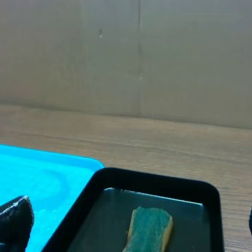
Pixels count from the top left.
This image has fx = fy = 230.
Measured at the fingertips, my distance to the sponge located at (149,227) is 0.20 meters.
